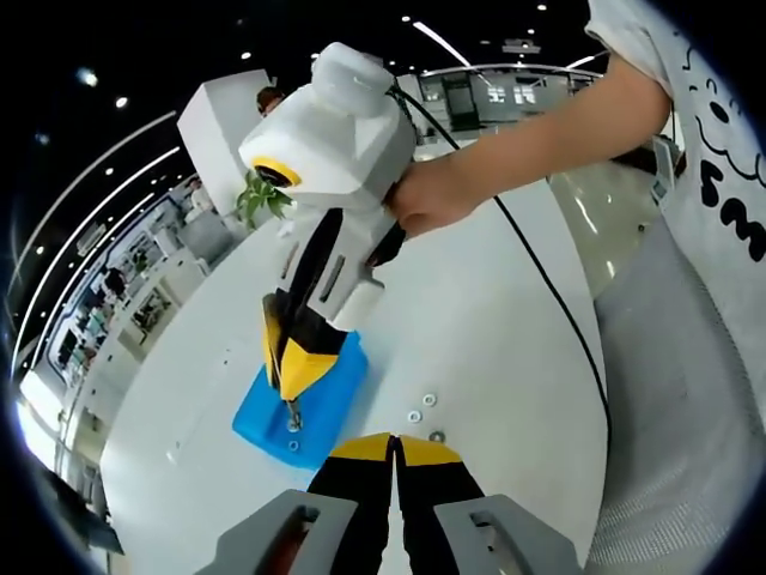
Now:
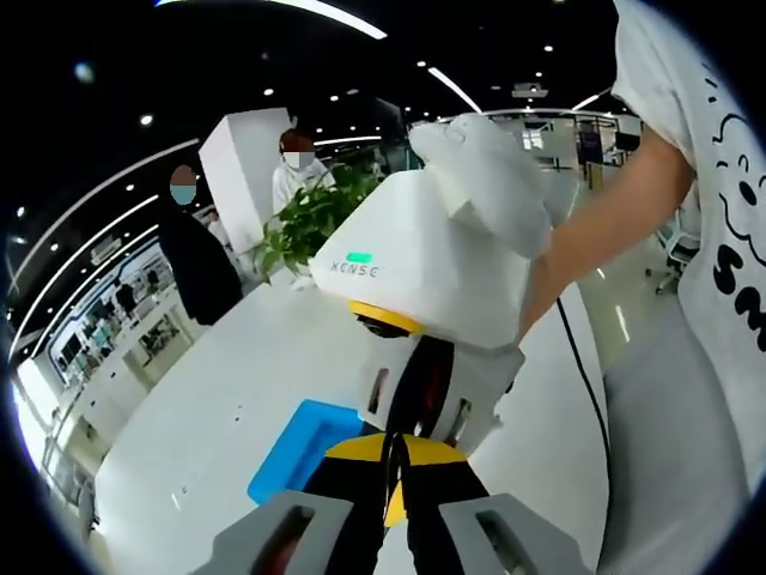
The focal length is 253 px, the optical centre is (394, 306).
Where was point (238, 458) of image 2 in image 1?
[226, 398]
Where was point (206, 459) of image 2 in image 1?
[198, 406]
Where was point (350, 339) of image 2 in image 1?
hidden
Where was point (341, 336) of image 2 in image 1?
hidden
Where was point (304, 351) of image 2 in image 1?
hidden
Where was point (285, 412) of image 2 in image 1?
hidden
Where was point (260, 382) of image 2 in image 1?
[246, 325]
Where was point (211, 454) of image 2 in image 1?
[202, 400]
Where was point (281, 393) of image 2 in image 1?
hidden
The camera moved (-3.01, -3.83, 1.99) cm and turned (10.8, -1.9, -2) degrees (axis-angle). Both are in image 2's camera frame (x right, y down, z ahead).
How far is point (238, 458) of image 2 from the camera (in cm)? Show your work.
In image 1: (226, 398)
Lens distortion: too large to triangulate
Depth ≈ 31.0 cm
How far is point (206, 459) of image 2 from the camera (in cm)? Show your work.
In image 1: (198, 406)
Lens distortion: too large to triangulate
Depth ≈ 31.0 cm
